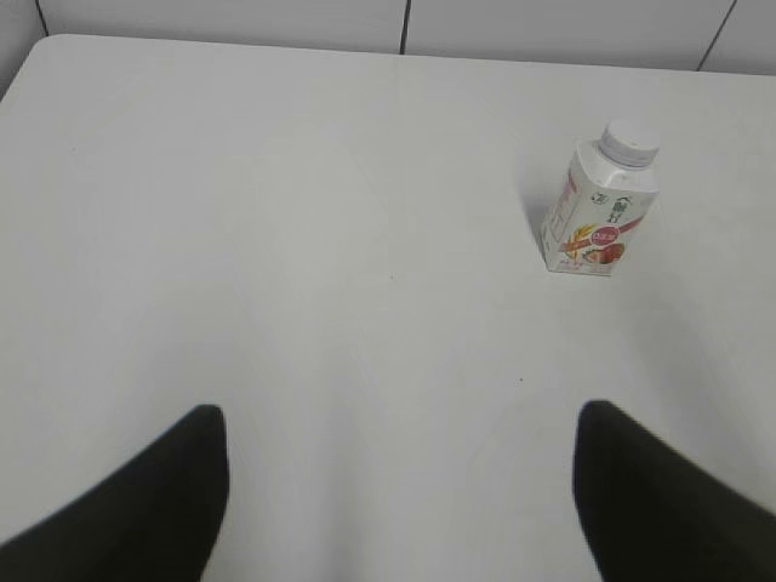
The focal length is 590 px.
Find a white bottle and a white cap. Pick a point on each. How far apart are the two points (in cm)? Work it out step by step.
White bottle: pixel (610, 190), depth ≈ 43.0 cm
White cap: pixel (628, 142), depth ≈ 41.9 cm
Gap across the image ≈ 3.3 cm
Depth gap = 43.0 − 41.9 = 1.1 cm
Distance = √(gap across the image² + depth gap²) = √(3.3² + 1.1²) = 3.5 cm
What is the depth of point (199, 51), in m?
0.66
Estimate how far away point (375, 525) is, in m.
0.34
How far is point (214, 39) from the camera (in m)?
0.69
